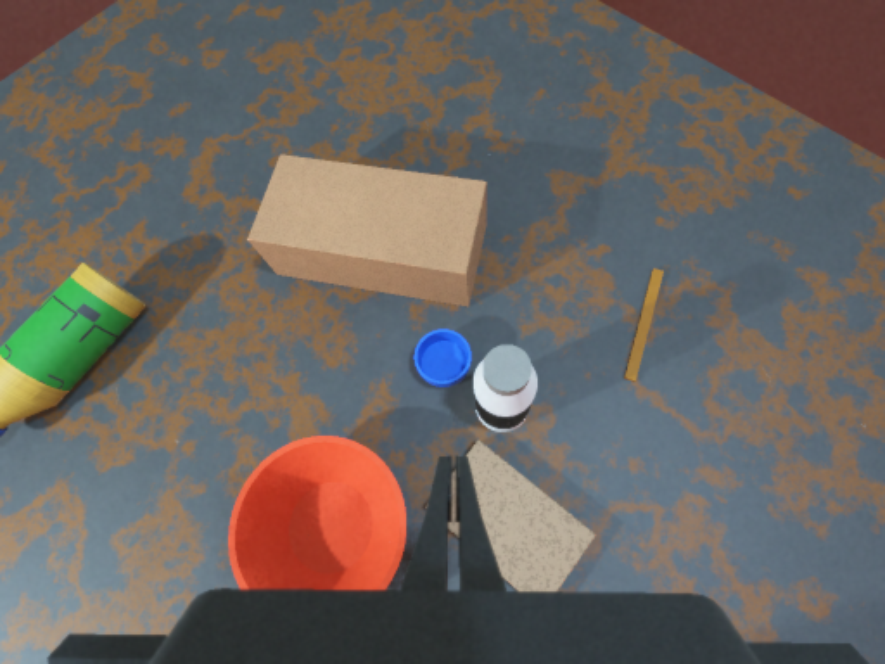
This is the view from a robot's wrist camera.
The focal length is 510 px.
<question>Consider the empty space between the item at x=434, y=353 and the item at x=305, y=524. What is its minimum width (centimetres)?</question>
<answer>7.1 centimetres</answer>
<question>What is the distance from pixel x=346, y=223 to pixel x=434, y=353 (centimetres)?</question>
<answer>13.0 centimetres</answer>
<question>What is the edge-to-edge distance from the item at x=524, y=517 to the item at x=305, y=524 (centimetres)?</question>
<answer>2.4 centimetres</answer>
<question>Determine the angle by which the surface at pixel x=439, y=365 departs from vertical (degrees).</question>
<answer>90°</answer>
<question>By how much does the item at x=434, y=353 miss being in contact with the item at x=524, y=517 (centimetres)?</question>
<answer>4.8 centimetres</answer>
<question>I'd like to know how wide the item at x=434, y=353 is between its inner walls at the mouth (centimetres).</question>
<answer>4.2 centimetres</answer>
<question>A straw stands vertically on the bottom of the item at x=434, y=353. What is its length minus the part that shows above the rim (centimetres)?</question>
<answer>1.8 centimetres</answer>
